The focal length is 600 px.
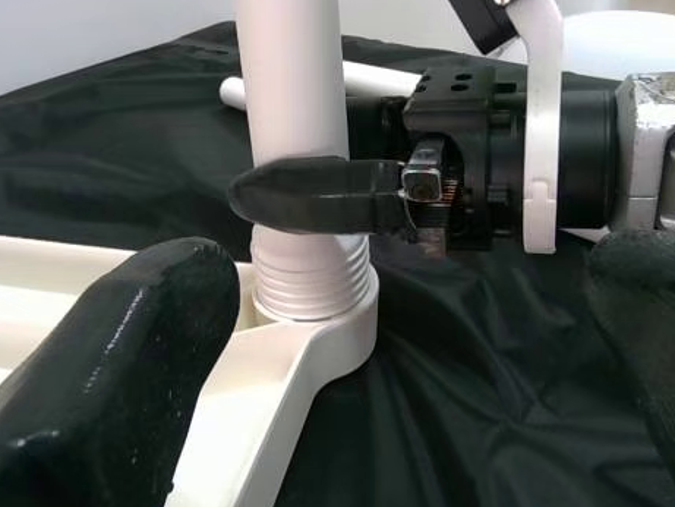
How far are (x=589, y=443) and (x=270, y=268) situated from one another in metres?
0.151

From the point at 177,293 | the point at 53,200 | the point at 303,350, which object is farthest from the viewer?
the point at 53,200

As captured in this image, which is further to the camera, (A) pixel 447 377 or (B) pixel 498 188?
(A) pixel 447 377

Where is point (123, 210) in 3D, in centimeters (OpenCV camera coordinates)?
(-14.8, -3.0, 41.9)

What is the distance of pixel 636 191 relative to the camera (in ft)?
0.575

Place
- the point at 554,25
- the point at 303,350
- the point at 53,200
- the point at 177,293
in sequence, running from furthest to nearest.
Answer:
the point at 53,200 → the point at 303,350 → the point at 554,25 → the point at 177,293

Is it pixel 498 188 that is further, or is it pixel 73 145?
pixel 73 145

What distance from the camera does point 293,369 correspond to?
235mm

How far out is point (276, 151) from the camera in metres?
0.225

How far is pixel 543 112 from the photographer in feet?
0.587

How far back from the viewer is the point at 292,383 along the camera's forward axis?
0.767 ft

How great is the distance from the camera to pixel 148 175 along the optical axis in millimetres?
446

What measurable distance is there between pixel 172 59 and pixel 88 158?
25.4 centimetres

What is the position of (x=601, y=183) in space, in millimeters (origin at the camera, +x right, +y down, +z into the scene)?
(83, -22, 182)

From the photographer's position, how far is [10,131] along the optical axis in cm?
53.4

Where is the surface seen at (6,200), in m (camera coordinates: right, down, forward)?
(-0.242, -0.040, 0.444)

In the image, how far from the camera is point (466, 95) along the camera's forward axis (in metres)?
0.193

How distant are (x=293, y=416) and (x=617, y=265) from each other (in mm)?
172

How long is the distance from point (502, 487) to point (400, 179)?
13.3cm

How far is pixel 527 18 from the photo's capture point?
0.170 meters

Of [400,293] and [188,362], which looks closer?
[188,362]

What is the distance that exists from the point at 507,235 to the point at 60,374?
6.62 inches

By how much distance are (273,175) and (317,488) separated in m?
0.124
